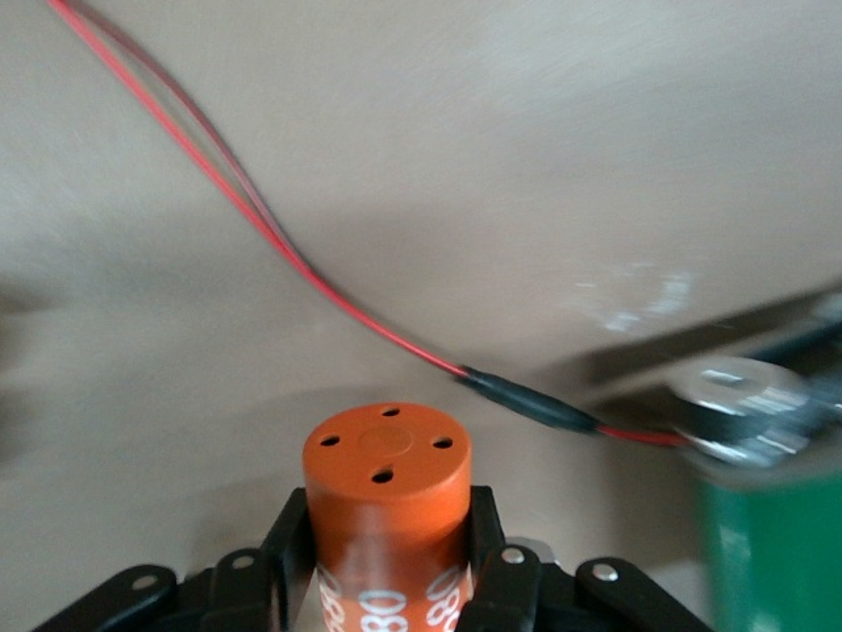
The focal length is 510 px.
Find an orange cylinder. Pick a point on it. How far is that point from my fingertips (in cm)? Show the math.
Where the fingertips would meet: pixel (393, 514), depth ≈ 16.4 cm
Orange cylinder: pixel (387, 466), depth ≈ 12.7 cm
Forward = object depth − fingertip depth = 12.7 − 16.4 = -3.7 cm
Right of the fingertips ≈ 0.1 cm
Down from the fingertips ≈ -2.6 cm
Total distance = √(forward² + right² + down²) = √((-3.7)² + 0.1² + (-2.6)²) = 4.5 cm
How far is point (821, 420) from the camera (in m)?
0.139
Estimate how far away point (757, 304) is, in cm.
19.5
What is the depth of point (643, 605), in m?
0.097
